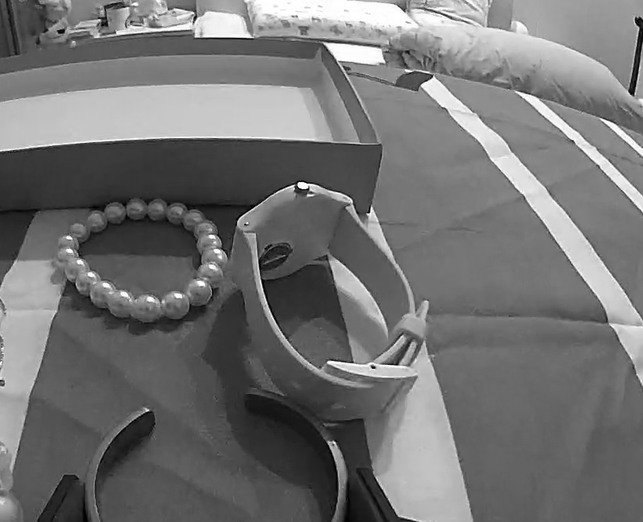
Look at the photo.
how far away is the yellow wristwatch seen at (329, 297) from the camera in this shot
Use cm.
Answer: approximately 17.7 centimetres
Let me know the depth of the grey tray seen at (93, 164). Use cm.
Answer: approximately 18.8 centimetres
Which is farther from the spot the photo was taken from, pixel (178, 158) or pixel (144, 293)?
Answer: pixel (178, 158)
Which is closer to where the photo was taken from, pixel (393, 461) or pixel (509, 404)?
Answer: pixel (393, 461)
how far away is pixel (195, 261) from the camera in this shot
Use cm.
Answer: approximately 18.3 centimetres
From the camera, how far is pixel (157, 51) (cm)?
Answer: approximately 34.5 centimetres
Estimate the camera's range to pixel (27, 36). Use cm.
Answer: approximately 173.3 centimetres
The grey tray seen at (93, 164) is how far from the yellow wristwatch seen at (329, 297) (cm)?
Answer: approximately 11.3 centimetres
